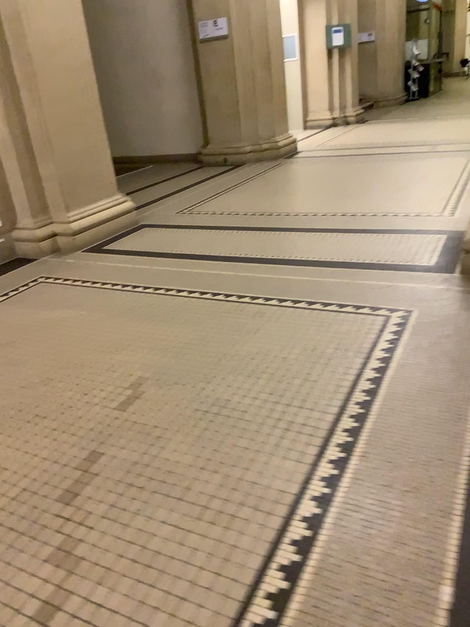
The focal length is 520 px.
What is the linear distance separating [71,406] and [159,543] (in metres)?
0.81

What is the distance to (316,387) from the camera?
1.94 metres

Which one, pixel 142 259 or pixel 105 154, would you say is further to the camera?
pixel 105 154

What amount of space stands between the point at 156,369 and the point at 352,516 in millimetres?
1081

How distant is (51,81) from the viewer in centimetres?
379

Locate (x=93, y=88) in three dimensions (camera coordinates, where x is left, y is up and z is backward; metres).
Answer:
(1.07, 1.66, -3.94)

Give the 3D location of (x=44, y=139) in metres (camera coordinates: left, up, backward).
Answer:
(1.40, 1.23, -3.84)

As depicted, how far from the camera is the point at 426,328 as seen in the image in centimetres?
227

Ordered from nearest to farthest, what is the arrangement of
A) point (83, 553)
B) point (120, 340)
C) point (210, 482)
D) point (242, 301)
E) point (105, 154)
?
point (83, 553), point (210, 482), point (120, 340), point (242, 301), point (105, 154)

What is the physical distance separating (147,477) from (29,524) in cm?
35

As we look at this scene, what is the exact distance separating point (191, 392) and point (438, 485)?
938 mm

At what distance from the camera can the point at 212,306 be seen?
2758 mm

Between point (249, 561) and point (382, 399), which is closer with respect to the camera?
point (249, 561)

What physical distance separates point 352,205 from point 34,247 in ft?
8.42

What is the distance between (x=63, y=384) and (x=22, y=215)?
2.22 m

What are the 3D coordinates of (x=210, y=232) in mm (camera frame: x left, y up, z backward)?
(185, 585, -4113)

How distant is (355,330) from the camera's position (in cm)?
232

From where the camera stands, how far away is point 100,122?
425 cm

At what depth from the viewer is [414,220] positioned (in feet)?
12.4

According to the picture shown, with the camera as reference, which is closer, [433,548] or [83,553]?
[433,548]

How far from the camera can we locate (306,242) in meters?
3.62

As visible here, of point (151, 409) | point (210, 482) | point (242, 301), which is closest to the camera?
point (210, 482)

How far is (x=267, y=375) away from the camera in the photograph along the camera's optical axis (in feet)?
6.74
